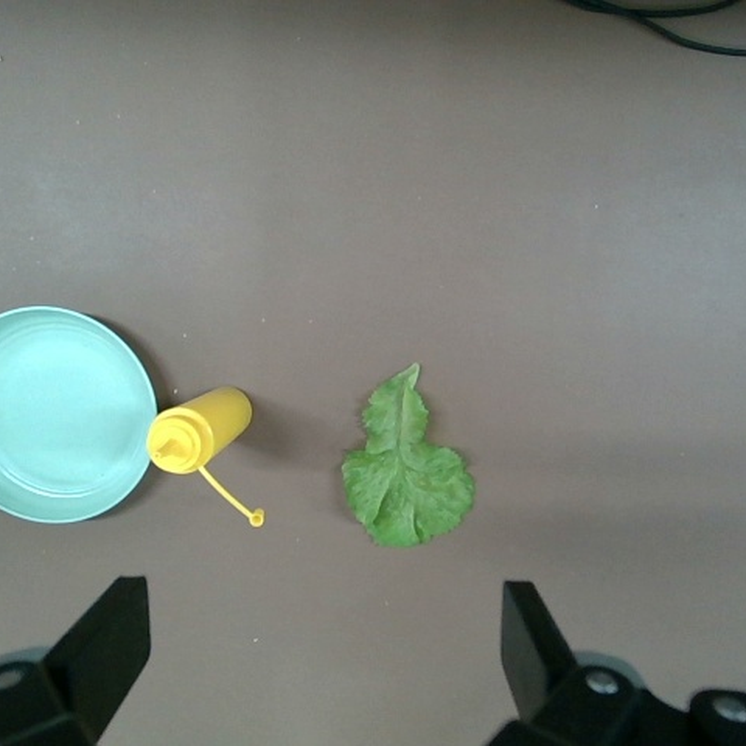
Using the camera's axis convention (x right, y down, z forward), give the vector in centimetres that goes from the gripper's fingertips to the yellow squeeze bottle.
=> (-11.3, -2.0, 24.7)
Estimate the leaf's position minus the fingertip point, component-wise along the camera axes x right, y down, z forward, in centimetres.
=> (4.7, 4.2, 39.3)
